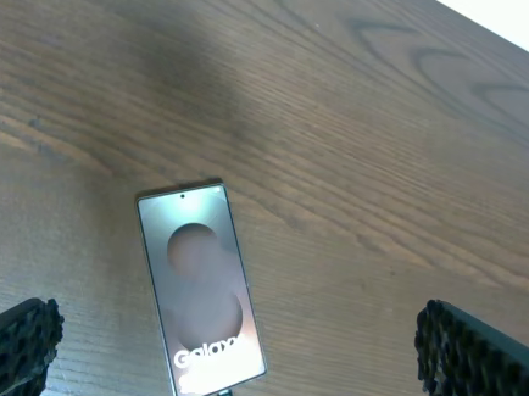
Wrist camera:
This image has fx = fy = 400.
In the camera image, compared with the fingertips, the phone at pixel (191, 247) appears higher.
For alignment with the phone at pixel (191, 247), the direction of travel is left.
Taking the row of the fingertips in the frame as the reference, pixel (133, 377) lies below it.
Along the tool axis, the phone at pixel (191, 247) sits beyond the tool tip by 7.7 inches.
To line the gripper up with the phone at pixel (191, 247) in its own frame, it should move 1.5 inches to the left and 4.6 inches down.
